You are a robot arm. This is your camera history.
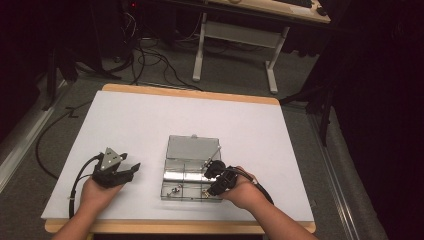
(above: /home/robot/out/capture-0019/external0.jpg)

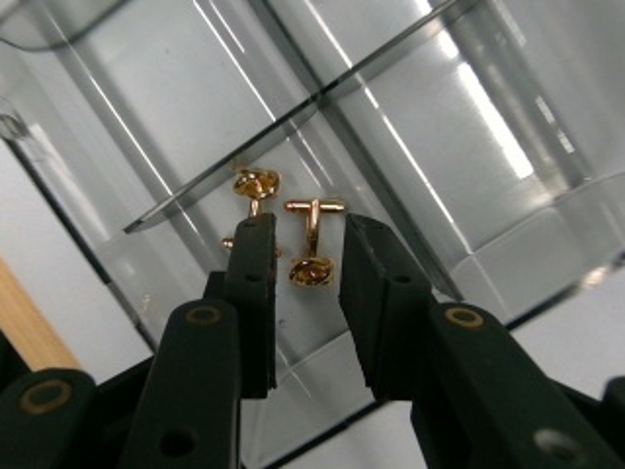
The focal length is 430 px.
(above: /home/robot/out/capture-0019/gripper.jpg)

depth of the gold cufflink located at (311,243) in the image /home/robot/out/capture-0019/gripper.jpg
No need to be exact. About 0.13 m.
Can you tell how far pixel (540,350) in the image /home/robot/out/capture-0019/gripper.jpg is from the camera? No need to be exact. About 0.14 m.
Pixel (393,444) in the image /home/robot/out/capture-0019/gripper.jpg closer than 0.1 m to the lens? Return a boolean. False
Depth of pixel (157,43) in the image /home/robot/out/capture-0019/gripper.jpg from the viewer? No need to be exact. About 0.12 m.
